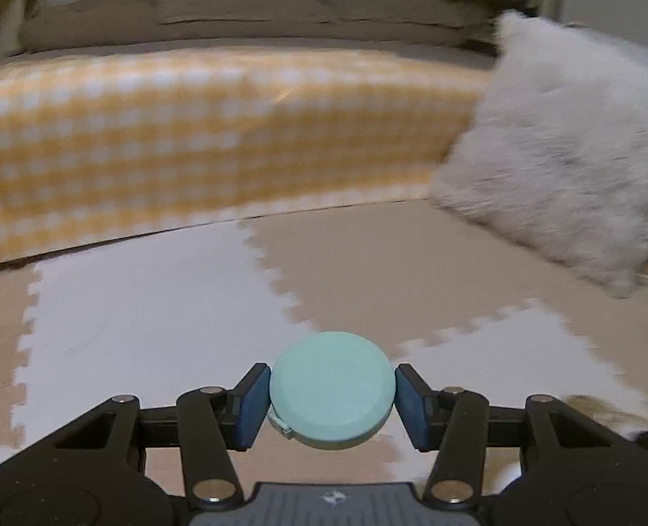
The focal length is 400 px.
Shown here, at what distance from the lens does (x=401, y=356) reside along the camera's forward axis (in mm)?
365

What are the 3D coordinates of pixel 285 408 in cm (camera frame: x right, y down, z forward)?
(-1.3, 4.8, 12.7)

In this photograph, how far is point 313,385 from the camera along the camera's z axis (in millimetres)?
132

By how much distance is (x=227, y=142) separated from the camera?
0.46 meters

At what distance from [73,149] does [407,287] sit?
0.42 metres

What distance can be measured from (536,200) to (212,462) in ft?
1.85

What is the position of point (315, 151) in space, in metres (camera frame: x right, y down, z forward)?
(-0.012, -0.151, 0.533)

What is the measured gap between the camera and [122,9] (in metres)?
1.14

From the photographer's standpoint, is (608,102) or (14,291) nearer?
(14,291)

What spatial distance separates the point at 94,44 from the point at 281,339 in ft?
4.49

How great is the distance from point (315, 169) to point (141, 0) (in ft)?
4.31

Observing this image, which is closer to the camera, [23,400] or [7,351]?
[23,400]

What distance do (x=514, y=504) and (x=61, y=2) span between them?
1975 millimetres

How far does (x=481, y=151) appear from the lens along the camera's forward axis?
0.57 metres

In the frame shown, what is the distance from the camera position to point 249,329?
378mm

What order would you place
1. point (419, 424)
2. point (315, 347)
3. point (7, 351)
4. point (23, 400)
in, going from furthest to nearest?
point (7, 351)
point (23, 400)
point (315, 347)
point (419, 424)

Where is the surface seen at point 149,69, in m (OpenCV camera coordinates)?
(-0.195, -0.217, 0.384)

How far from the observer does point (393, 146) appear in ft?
1.93

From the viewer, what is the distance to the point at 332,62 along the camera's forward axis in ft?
1.60

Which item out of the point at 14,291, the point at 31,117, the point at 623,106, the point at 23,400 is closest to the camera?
the point at 23,400

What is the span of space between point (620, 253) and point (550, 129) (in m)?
0.20

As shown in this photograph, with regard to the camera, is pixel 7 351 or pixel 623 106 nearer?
pixel 7 351

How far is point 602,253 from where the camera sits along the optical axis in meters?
0.47
